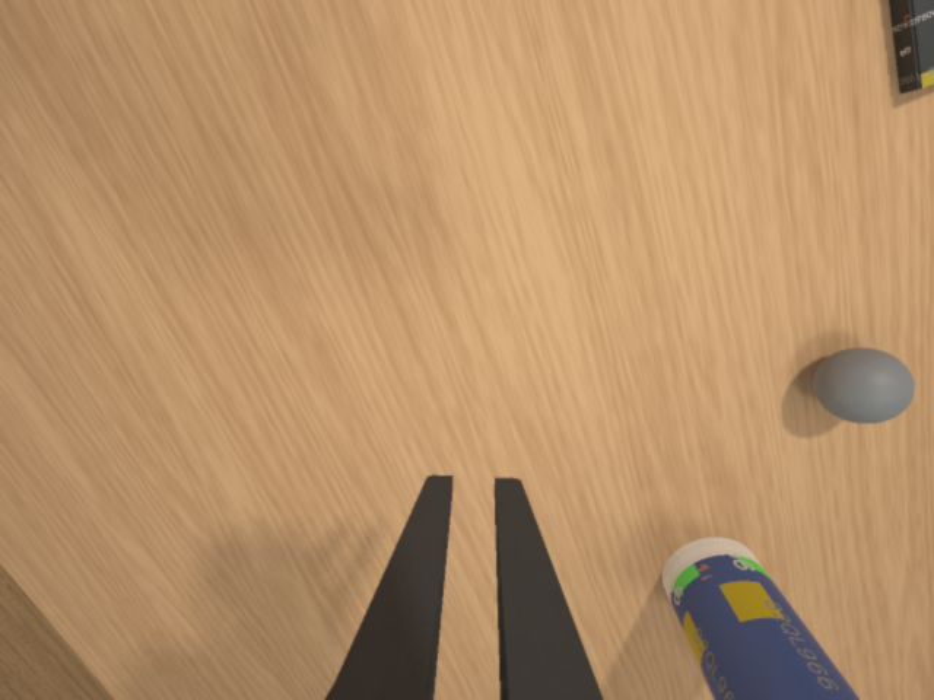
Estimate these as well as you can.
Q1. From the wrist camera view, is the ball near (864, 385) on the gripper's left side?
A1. no

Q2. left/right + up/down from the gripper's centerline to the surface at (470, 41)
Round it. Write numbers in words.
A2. left: zero centimetres; up: fourteen centimetres

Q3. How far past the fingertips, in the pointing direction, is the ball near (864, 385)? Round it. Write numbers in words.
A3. eleven centimetres

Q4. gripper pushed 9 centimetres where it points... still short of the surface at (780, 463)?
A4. yes

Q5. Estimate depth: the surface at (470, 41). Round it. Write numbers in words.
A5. twenty-one centimetres

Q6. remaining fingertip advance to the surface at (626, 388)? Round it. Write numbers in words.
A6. fifteen centimetres

